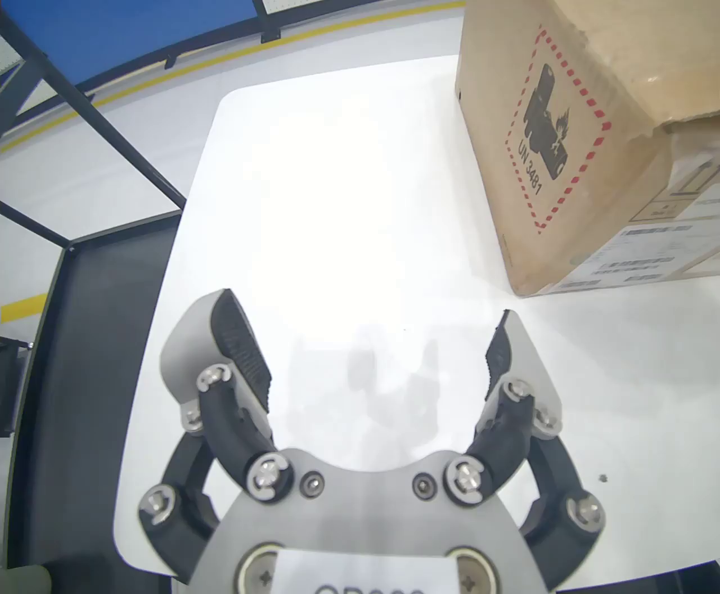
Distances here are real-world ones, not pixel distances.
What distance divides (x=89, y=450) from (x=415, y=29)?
2.261 metres

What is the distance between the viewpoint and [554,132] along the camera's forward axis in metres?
0.151

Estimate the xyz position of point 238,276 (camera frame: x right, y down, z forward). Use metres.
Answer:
(-0.138, -0.022, 0.287)

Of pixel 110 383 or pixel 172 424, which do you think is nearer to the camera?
pixel 172 424

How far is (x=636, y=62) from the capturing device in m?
0.102

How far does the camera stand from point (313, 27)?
64.86 inches

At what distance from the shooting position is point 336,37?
156.8cm

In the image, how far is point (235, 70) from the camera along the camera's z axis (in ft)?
5.082

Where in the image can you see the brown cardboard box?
(612, 61)

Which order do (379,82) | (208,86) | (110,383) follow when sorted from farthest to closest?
(208,86)
(110,383)
(379,82)

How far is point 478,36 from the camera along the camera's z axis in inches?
9.18

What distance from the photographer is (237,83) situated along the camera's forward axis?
149.2 cm

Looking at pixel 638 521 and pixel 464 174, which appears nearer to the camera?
pixel 638 521

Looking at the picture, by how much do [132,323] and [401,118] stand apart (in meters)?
0.609

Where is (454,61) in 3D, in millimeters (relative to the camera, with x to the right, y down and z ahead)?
(123, -337, 366)

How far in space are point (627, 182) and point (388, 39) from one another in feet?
6.592

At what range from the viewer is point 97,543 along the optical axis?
1.058 feet

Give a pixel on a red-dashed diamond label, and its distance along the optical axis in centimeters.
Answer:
[547, 152], 16.1 centimeters

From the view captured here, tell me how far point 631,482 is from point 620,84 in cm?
24.6
